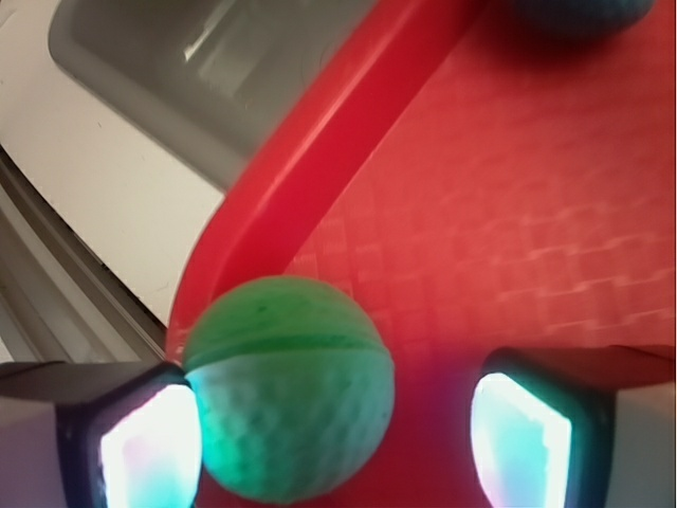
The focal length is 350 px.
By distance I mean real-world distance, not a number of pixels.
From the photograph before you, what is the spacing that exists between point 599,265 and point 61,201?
181mm

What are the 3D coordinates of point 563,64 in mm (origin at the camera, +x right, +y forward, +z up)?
(61, 82, 50)

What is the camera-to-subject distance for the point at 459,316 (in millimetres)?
81

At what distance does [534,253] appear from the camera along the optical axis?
7.8 centimetres

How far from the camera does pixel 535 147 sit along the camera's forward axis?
0.082 meters

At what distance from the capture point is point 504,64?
3.40 inches

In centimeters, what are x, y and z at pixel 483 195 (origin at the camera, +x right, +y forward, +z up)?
(3.9, 8.3, 1.5)

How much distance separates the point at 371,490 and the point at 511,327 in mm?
50

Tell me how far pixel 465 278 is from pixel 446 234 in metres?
0.012

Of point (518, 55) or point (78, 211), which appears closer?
point (518, 55)

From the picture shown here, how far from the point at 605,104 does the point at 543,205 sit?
0.101 ft

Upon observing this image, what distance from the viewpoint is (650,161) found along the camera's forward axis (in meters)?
0.073

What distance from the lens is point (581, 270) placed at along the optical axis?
7.5 centimetres

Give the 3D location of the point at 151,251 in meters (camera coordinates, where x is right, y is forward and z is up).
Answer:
(-0.060, 0.121, 0.003)

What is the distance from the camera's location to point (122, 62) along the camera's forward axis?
5.57 inches

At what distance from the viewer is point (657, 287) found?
6.9 cm

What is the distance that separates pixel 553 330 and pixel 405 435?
41 mm

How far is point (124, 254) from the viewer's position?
12.4cm

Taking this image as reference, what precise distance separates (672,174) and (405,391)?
3.15 inches

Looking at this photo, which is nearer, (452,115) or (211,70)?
(452,115)

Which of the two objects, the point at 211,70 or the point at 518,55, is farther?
the point at 211,70
